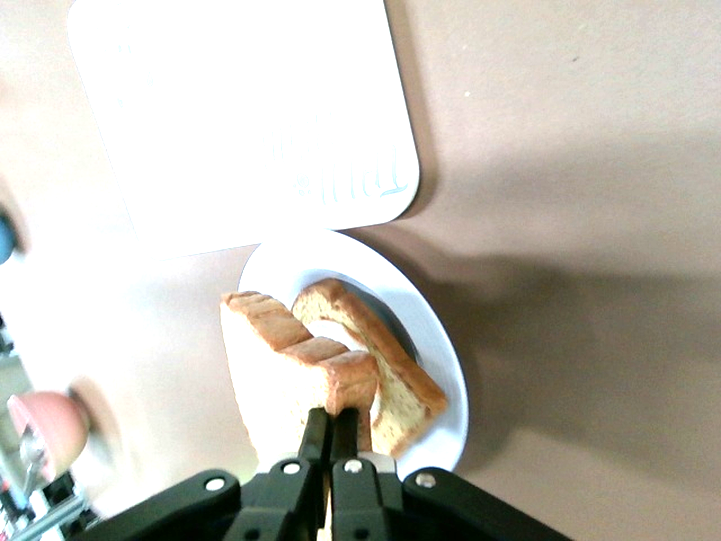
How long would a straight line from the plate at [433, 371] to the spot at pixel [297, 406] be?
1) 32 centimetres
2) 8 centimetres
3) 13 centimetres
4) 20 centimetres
3
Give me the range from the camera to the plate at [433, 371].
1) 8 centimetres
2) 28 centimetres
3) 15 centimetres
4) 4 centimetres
2
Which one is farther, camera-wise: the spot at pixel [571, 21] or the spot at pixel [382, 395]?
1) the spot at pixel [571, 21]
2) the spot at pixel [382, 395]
2
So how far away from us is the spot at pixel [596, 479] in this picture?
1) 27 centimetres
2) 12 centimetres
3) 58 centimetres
1
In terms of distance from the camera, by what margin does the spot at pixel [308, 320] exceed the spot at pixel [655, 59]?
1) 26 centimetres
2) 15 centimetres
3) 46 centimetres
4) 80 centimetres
2
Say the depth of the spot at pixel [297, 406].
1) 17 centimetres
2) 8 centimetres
1
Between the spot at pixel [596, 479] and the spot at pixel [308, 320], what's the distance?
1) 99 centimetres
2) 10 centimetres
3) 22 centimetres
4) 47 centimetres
3
